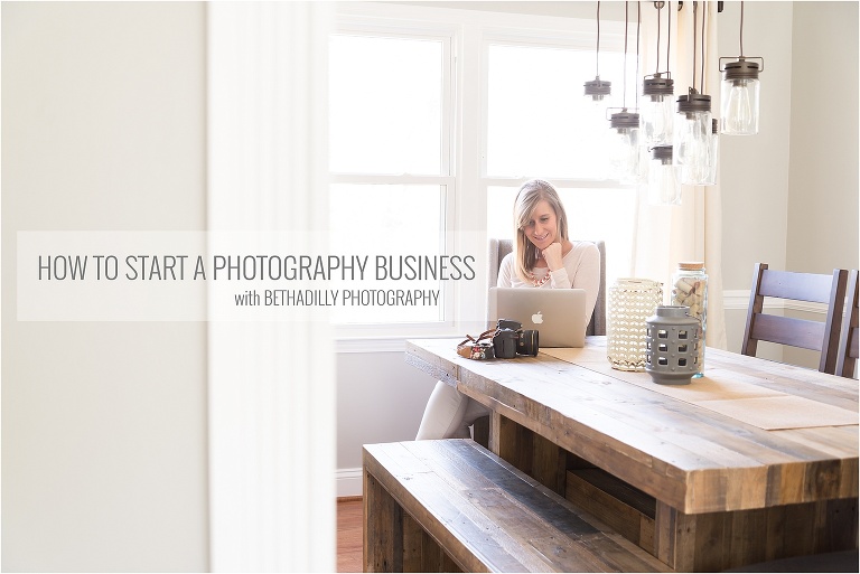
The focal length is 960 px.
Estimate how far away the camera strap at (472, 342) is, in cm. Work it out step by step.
Edge pixels: (464, 358), (495, 328)
True size ≈ 13.1 cm
Apparent size = sqrt((495 - 464)^2 + (358 - 328)^2) = 43 px
Distance = focal length * true size / apparent size = 960 * 13.1 / 43 = 292.5 cm
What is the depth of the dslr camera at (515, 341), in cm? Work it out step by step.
Edge pixels: (492, 339), (539, 339)
True size ≈ 15.0 cm
Apparent size = 539 - 492 = 47 px
Distance = focal length * true size / apparent size = 960 * 15.0 / 47 = 306.4 cm
